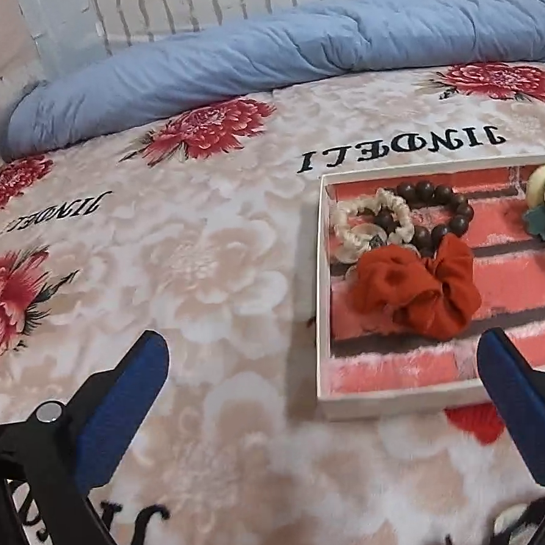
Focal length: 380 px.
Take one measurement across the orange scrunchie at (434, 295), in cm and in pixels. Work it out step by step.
Actual size ≈ 6.0 cm
Edge pixels: (406, 248), (422, 334)
Size in the image = sqrt((422 - 406)^2 + (334 - 248)^2) = 87 px
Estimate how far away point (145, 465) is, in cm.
19.5
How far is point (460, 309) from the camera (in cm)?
23.4
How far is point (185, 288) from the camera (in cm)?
32.5
